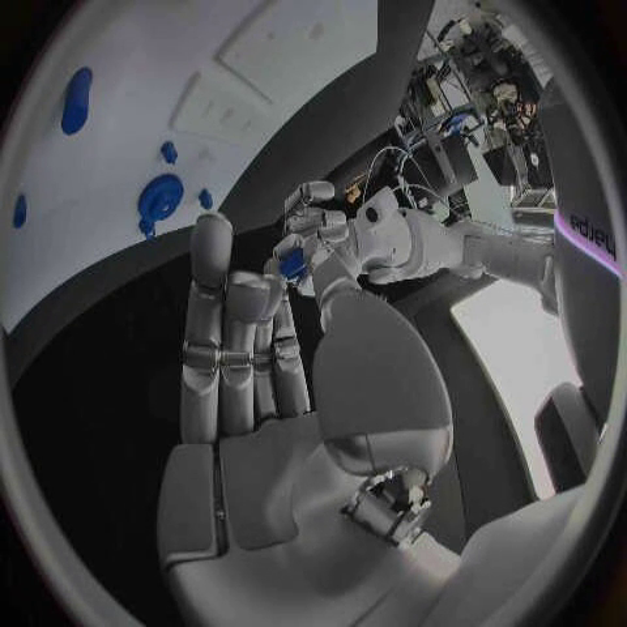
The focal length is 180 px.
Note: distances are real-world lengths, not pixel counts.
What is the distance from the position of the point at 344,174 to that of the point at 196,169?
1428 millimetres

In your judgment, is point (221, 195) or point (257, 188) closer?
point (221, 195)

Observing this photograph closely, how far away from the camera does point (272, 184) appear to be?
39.7 cm

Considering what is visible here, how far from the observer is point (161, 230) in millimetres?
209

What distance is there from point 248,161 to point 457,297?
2.855 meters

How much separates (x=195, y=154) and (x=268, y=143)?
0.434ft

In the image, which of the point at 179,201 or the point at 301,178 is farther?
the point at 301,178

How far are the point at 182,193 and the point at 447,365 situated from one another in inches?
94.21

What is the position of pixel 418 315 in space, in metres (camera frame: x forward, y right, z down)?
(2.377, 1.683, 0.021)

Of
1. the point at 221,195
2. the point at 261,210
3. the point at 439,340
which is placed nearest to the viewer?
the point at 221,195

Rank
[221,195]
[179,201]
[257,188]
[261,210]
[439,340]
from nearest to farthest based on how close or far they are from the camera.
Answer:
[179,201]
[221,195]
[257,188]
[261,210]
[439,340]

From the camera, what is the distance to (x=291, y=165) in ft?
1.203

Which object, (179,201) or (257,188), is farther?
(257,188)

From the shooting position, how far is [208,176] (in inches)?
8.00

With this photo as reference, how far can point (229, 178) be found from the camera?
0.246 metres

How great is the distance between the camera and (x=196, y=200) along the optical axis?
226mm

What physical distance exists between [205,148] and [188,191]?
6.5 centimetres

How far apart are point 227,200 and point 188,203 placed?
0.364 feet

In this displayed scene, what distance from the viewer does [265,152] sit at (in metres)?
0.256

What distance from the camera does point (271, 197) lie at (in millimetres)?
470

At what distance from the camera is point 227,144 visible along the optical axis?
6.92 inches

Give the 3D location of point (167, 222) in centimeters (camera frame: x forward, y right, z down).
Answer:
(20.9, -21.9, -11.4)

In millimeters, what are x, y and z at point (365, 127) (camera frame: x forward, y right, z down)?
(372, 159, -418)
